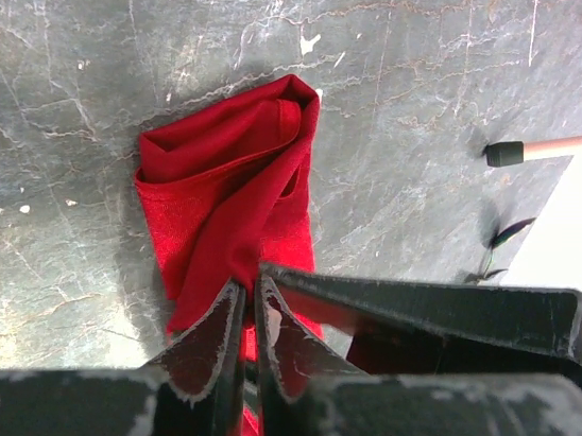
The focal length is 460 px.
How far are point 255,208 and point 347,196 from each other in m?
0.103

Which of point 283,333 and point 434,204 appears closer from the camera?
point 283,333

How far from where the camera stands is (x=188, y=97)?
0.151 meters

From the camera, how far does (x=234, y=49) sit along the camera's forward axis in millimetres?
155

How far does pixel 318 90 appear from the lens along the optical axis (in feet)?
0.647

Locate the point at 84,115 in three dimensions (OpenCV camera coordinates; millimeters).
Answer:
(-59, -30, 128)

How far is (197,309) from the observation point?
17.5 cm

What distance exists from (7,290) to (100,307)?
0.121ft

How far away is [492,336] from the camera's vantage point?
141 mm

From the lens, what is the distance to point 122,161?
0.473 ft

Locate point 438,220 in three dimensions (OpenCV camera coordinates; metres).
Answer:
(0.119, 0.002, 0.386)

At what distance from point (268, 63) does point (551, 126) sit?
428mm

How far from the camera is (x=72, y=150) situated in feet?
0.427

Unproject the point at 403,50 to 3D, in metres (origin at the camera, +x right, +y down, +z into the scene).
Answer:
(0.054, -0.081, 0.229)

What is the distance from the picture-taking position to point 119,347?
7.27 inches

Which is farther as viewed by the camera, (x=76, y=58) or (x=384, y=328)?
(x=384, y=328)

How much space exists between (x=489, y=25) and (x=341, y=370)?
0.271 m

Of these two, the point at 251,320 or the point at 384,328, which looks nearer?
the point at 251,320

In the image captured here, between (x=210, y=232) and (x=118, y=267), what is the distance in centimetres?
3.6

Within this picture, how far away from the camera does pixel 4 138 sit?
0.377 feet

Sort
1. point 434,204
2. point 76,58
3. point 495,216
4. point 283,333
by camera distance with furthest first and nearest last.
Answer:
point 495,216
point 434,204
point 76,58
point 283,333

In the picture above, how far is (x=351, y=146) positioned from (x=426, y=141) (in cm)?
8.2

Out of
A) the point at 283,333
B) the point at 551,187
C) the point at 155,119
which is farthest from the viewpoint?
the point at 551,187
